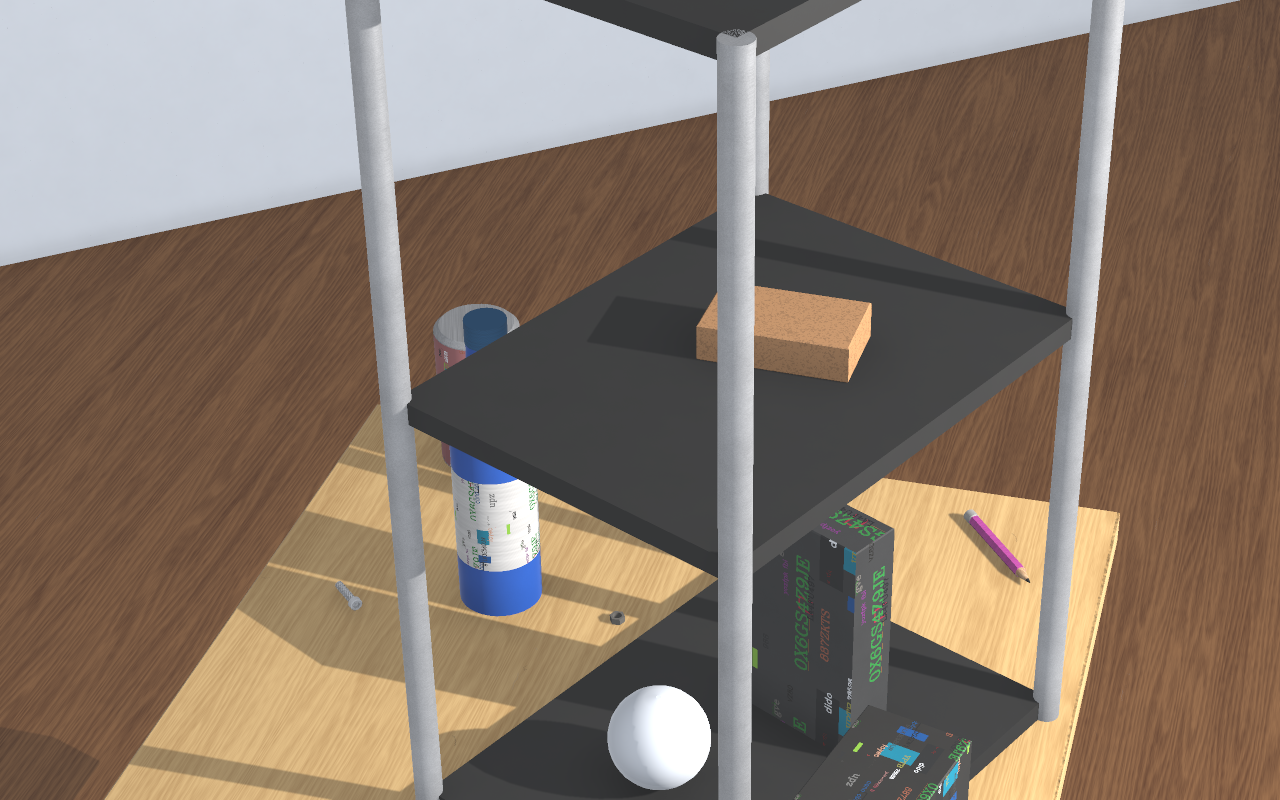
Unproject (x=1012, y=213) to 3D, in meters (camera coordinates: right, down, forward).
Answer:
(0.603, -0.302, 4.054)

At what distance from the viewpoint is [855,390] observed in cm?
145.9

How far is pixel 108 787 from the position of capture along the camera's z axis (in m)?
2.923

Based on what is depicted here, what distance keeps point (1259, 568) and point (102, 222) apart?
189.6 centimetres

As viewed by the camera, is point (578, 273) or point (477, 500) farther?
point (578, 273)

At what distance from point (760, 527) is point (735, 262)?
19.3cm

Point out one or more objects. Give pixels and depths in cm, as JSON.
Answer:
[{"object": "ball", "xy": [659, 737], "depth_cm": 157.9}, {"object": "bolt", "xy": [349, 596], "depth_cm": 181.2}]

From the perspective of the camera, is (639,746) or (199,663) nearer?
(639,746)

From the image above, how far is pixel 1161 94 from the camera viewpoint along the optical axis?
4.410m

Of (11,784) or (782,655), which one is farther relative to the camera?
(11,784)

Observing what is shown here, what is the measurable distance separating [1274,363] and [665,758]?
2284 mm

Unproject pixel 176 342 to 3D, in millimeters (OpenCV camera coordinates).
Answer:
(-696, -86, 3763)

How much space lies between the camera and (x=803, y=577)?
62.77 inches

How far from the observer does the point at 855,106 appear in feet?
14.412

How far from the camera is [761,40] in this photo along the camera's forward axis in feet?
3.842

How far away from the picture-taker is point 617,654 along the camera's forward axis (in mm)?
1738

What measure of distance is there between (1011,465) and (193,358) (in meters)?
1.217

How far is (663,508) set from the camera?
4.469 ft
